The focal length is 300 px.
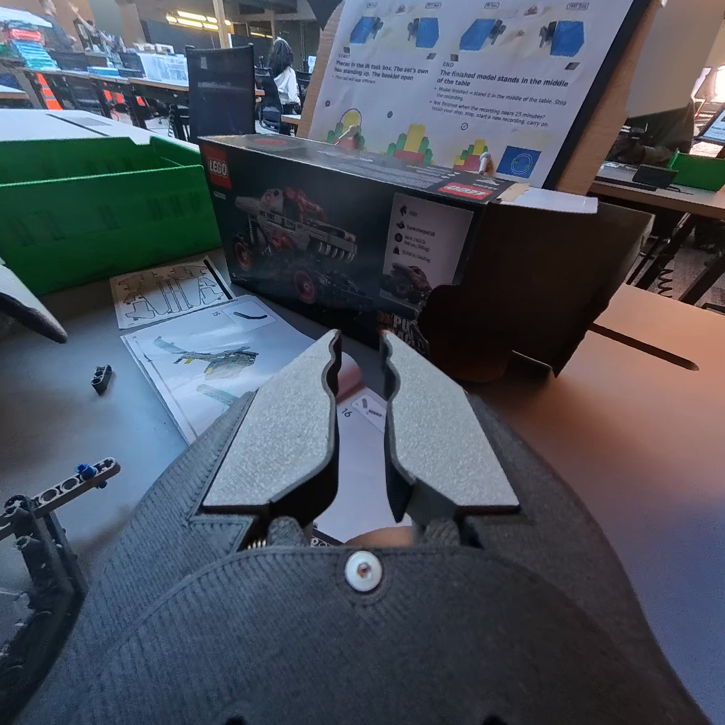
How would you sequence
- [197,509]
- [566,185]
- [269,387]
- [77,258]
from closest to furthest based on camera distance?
[197,509]
[269,387]
[566,185]
[77,258]

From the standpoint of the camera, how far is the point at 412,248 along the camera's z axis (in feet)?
0.705

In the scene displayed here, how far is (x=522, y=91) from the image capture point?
0.908 feet

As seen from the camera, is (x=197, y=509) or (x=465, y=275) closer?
(x=197, y=509)

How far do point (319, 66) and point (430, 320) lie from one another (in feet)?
1.176

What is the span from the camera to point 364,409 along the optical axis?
234mm

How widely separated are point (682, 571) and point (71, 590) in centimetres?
30.4

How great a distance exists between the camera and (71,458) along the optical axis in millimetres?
191

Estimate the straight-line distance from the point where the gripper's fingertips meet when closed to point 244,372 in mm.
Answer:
119

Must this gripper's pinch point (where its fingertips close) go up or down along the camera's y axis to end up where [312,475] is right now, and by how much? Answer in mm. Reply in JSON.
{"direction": "down", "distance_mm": 40}

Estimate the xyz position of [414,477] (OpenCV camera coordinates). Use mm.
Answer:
(12, 26, 69)

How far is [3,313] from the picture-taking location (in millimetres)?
202

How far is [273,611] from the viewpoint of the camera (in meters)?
0.045

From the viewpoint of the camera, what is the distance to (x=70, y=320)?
291 mm

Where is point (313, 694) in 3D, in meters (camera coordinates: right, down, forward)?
(-0.006, 0.042, 0.038)

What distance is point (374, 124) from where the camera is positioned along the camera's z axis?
344 millimetres

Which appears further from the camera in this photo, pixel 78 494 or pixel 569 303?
pixel 569 303

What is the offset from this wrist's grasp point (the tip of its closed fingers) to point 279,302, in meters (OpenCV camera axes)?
(-0.091, -0.052, 0.181)

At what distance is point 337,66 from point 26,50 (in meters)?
6.712

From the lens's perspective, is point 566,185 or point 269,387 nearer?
point 269,387

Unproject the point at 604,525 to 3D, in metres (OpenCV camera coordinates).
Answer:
(0.148, 0.099, 0.186)

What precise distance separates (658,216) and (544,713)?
1718 mm

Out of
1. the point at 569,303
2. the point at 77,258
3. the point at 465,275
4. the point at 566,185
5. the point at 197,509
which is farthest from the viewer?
the point at 77,258

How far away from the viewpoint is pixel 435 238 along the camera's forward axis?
20.3 centimetres

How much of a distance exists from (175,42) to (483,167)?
733.5 centimetres

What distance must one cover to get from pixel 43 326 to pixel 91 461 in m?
0.097

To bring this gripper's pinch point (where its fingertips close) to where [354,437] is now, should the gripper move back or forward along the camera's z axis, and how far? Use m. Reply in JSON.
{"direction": "forward", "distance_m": 0.063}
